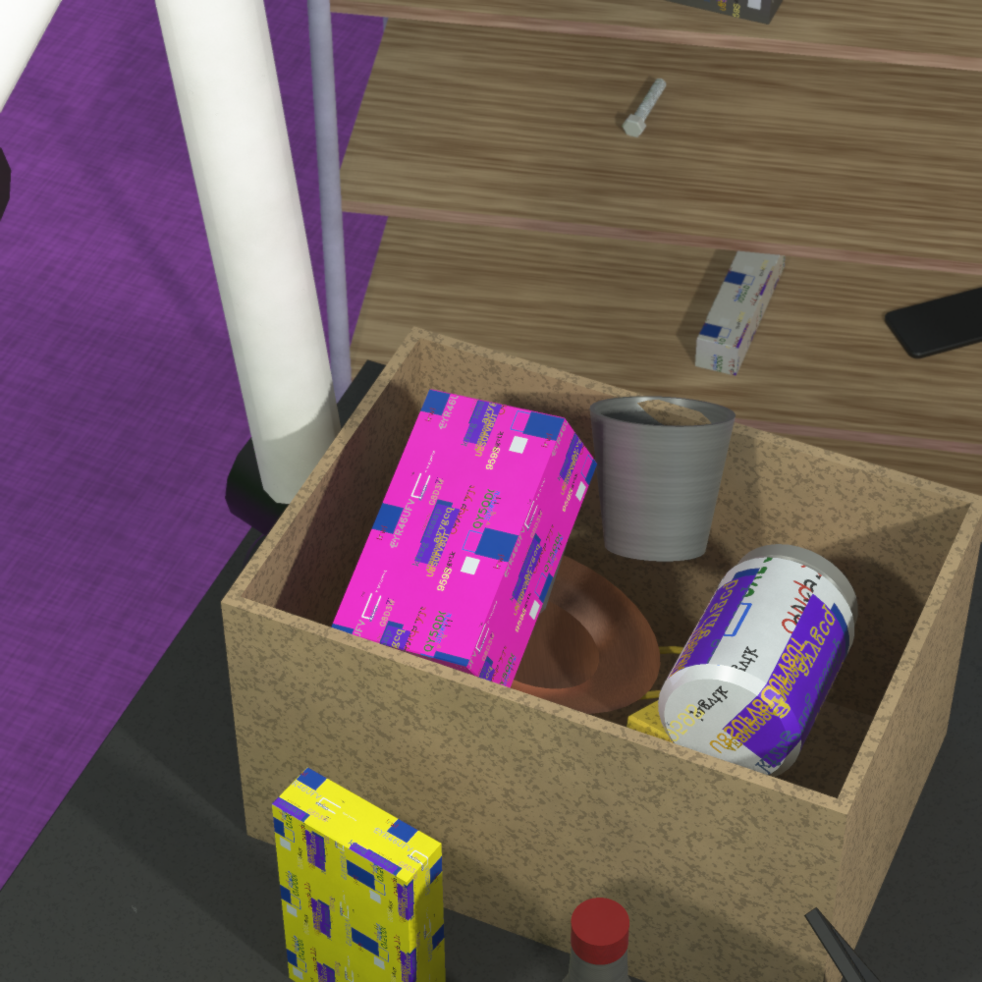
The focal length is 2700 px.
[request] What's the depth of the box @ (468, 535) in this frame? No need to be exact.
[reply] 1.6 m.
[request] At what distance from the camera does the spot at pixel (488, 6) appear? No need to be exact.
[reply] 2.4 m.
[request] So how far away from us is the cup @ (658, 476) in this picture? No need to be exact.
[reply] 1.6 m.
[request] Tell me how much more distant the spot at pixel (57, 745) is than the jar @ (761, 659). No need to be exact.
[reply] 1.2 m.
